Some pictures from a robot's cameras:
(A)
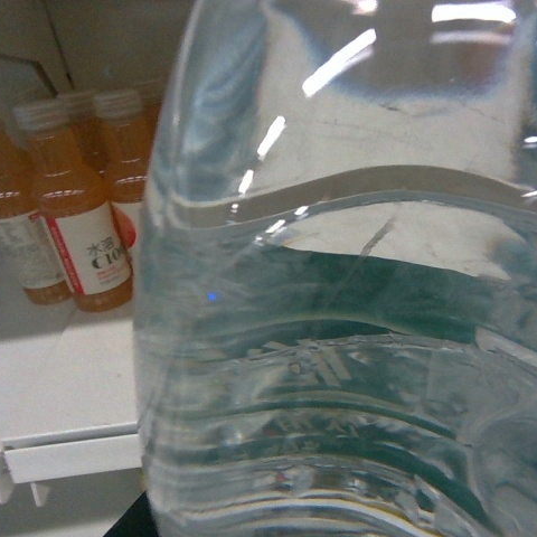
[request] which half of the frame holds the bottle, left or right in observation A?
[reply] left
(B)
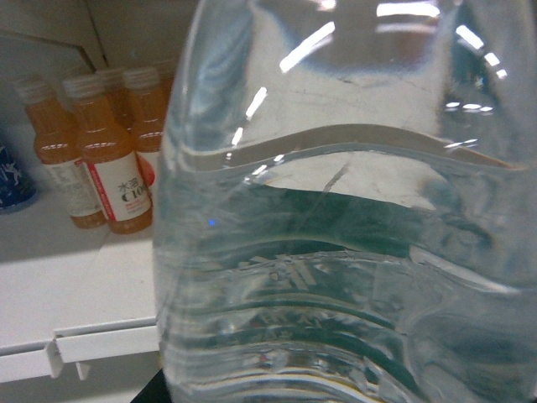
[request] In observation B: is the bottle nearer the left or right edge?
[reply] left
